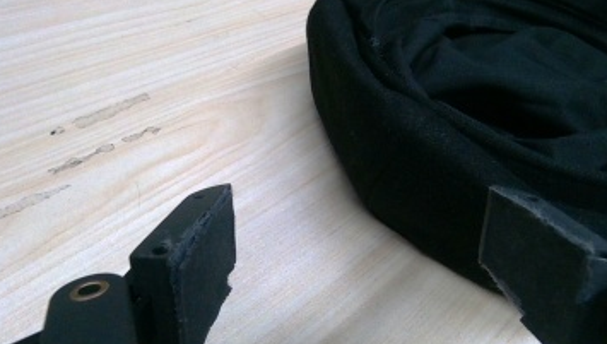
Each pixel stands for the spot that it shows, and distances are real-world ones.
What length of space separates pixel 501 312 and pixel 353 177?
0.089 meters

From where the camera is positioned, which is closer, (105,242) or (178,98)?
(105,242)

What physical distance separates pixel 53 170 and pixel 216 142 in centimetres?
7.5

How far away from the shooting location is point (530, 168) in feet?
0.358

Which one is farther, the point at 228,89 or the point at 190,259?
the point at 228,89

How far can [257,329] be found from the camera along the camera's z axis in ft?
0.465

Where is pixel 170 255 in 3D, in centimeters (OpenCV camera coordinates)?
(-2.4, 1.5, 6.8)

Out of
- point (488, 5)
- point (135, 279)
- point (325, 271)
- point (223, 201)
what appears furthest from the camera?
point (488, 5)

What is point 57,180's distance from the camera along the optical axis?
176 millimetres

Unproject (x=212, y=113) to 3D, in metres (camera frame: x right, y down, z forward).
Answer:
(-0.050, -0.032, 0.212)

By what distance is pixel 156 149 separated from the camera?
7.58 inches

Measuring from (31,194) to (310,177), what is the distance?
0.412 feet

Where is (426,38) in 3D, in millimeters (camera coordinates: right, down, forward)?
(70, -75, 208)

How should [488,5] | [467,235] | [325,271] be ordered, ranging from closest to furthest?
[467,235]
[325,271]
[488,5]

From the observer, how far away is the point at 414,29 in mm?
209

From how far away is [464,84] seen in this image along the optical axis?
0.610ft

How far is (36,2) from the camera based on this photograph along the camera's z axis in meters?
0.259

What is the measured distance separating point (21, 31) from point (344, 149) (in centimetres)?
21.3

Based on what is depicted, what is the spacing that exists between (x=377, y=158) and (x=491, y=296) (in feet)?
0.262

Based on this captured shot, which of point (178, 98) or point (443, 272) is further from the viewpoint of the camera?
point (178, 98)

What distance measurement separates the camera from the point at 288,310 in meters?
0.147

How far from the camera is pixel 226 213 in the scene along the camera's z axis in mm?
95

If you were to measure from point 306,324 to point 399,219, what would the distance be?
0.199 feet
